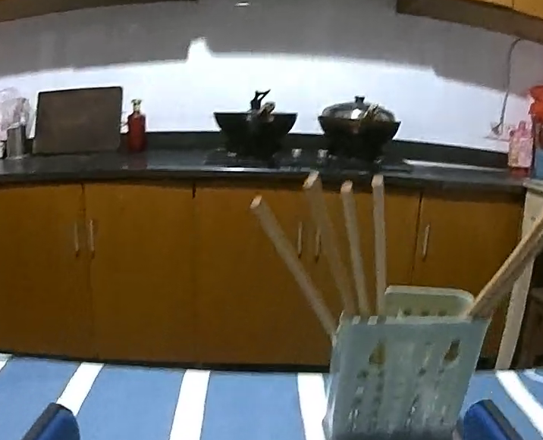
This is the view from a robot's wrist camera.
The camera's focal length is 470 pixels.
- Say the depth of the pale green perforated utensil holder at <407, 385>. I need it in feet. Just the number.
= 1.2
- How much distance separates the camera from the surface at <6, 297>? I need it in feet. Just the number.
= 5.1
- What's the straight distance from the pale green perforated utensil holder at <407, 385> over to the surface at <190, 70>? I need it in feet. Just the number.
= 6.1
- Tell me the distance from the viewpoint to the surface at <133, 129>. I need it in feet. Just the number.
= 6.4
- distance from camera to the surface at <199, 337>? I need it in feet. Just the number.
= 5.3
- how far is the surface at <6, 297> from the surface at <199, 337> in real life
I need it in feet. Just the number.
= 2.5
